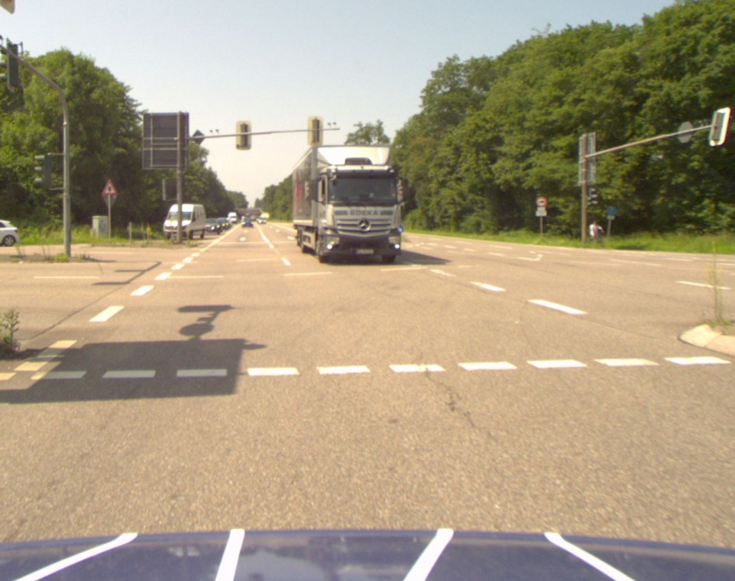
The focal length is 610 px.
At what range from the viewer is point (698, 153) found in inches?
1708

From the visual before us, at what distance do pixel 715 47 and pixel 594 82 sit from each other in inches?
282

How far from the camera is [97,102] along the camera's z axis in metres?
40.6

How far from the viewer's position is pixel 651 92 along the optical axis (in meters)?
44.2

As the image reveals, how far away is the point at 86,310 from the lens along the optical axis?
10235 mm

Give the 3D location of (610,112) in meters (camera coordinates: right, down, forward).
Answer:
(15.81, -12.35, 45.32)

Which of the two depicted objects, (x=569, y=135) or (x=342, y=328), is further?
(x=569, y=135)

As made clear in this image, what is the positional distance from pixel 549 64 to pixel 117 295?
50944 millimetres

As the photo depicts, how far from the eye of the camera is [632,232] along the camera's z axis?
4986 cm

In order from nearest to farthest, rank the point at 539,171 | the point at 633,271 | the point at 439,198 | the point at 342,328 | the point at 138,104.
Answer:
the point at 342,328 → the point at 633,271 → the point at 539,171 → the point at 138,104 → the point at 439,198

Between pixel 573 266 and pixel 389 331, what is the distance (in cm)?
1427

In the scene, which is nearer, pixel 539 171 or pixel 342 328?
pixel 342 328

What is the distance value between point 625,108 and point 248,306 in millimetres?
40918

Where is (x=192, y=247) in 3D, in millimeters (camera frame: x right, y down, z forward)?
(-8757, -2011, 28873)

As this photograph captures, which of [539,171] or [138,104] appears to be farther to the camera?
[138,104]

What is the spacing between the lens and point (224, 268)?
18216 mm

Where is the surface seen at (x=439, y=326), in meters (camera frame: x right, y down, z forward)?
(0.90, 0.48, 9.42)

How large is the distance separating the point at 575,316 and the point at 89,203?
137 feet

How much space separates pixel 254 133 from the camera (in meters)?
30.1

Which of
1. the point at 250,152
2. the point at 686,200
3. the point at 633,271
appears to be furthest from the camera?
the point at 686,200

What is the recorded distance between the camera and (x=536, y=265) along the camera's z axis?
21.3 meters

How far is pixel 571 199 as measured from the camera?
1899 inches

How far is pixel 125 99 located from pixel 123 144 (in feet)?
18.8
